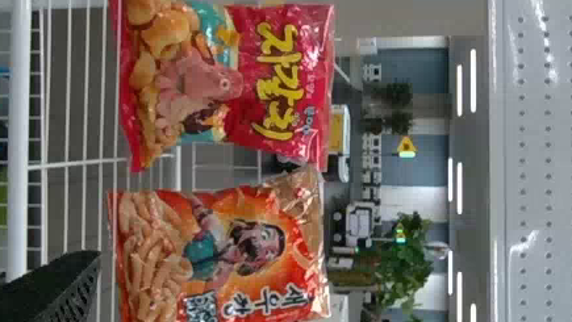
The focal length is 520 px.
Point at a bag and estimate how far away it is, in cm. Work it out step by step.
Position in the image: (226, 263)
Edge pixels: (117, 282), (323, 255)
Size in pixels = √((323 - 117)² + (282 - 255)²) = 208 px
Physical size ≈ 20.4 cm
Depth = focal length × physical size / size in pixels = 520 × 20.4 / 208 = 51.0 cm
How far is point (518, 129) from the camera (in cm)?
52.6
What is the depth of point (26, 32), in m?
0.336
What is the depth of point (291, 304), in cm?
52.3
